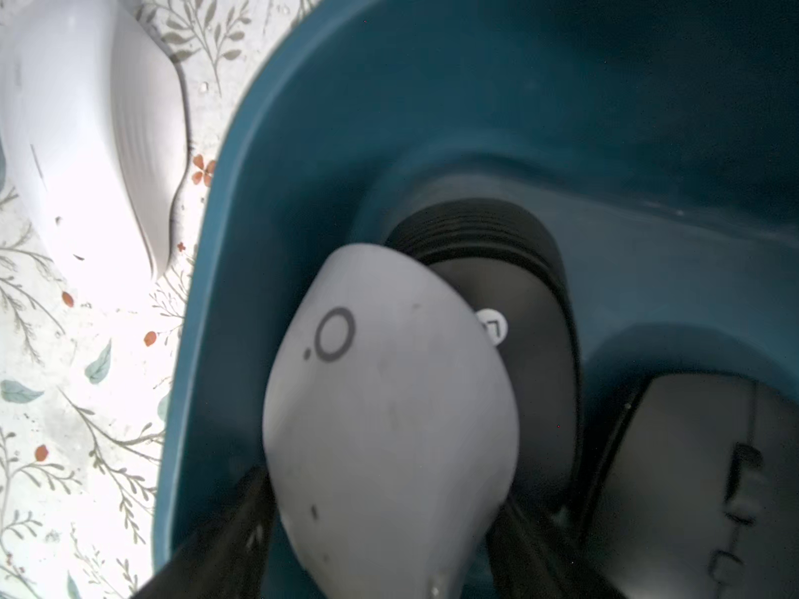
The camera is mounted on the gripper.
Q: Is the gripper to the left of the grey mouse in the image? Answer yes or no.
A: Yes.
